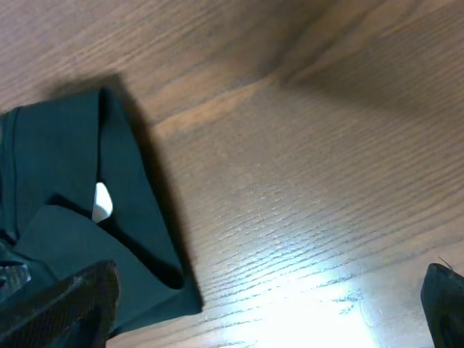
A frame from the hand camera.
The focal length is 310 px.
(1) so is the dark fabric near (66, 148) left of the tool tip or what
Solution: yep
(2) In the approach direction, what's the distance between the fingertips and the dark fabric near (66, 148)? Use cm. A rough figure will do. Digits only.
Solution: 18
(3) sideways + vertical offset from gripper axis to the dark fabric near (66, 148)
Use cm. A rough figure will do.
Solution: left 18 and down 2
